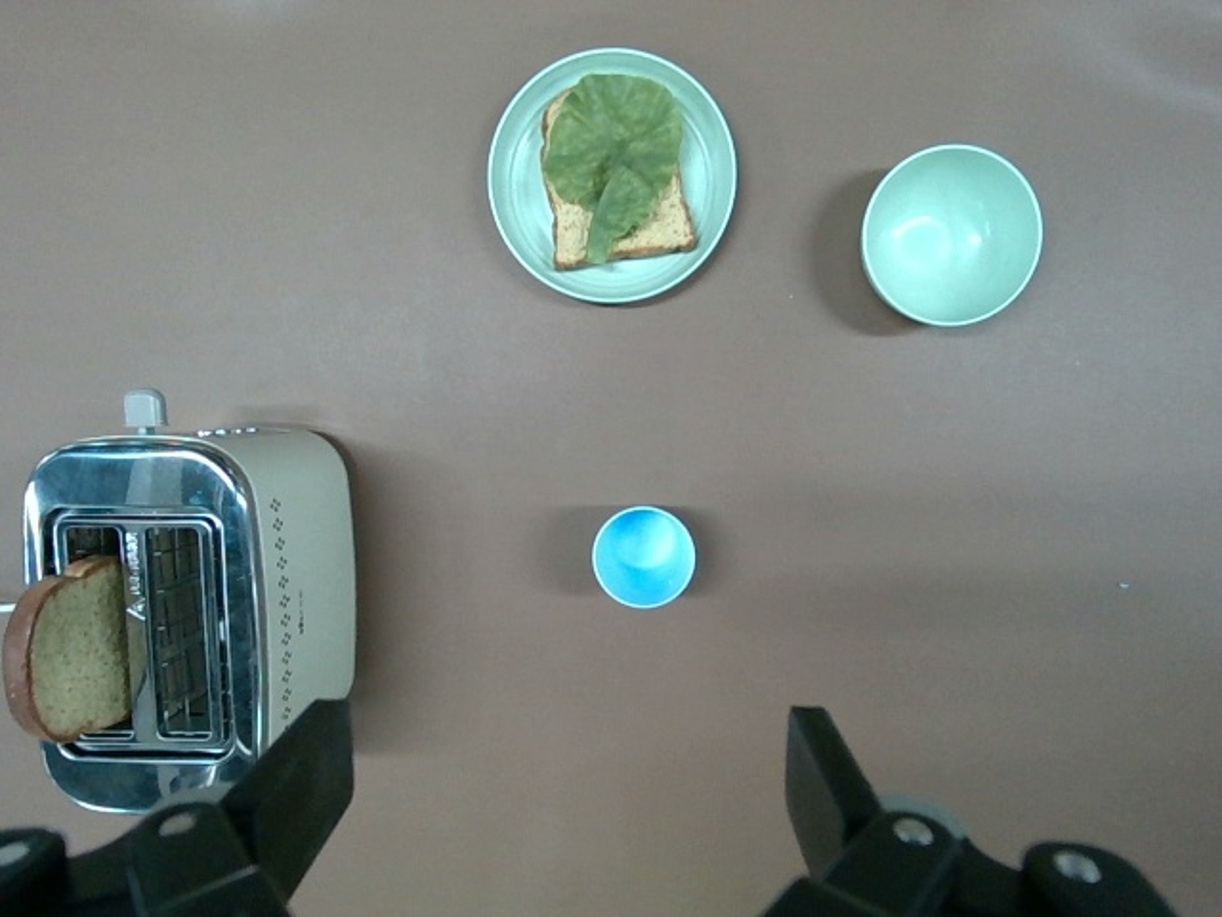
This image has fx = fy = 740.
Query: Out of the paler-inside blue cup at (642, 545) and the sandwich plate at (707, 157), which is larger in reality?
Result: The sandwich plate.
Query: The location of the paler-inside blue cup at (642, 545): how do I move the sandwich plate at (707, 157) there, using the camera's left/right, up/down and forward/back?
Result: 5.2 cm left, then 31.7 cm down, then 2.4 cm forward.
